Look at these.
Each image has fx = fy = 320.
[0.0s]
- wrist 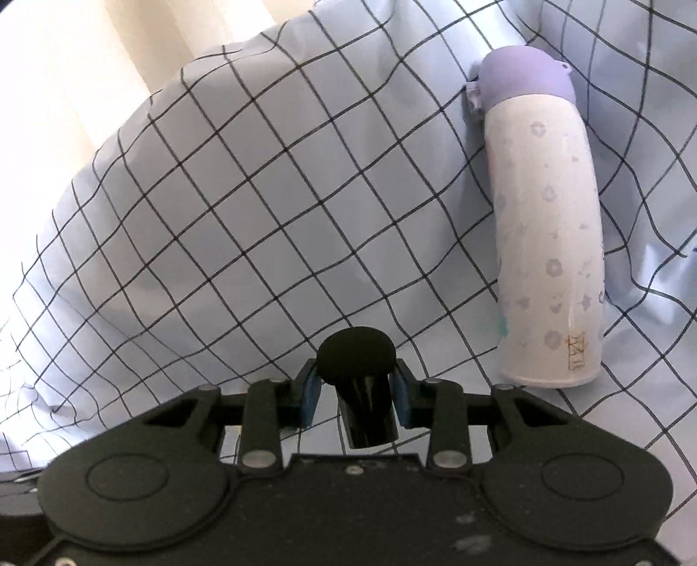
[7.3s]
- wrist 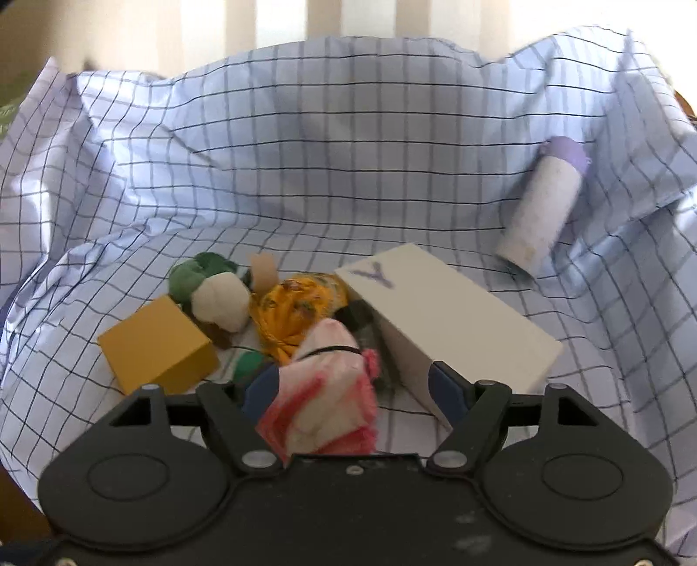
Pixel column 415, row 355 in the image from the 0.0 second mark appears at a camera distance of 20.1 centimeters.
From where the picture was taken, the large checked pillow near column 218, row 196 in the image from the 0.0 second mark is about 16.5 centimeters away.
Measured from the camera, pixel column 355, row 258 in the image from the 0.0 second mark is 18.0 centimeters away.
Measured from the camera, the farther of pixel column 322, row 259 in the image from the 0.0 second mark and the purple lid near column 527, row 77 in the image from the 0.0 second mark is pixel column 322, row 259 in the image from the 0.0 second mark.
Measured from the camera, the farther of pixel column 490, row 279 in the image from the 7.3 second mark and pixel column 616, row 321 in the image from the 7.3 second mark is pixel column 490, row 279 in the image from the 7.3 second mark.
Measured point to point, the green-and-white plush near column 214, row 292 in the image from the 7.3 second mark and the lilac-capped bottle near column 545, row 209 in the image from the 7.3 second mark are 35.0 centimeters apart.
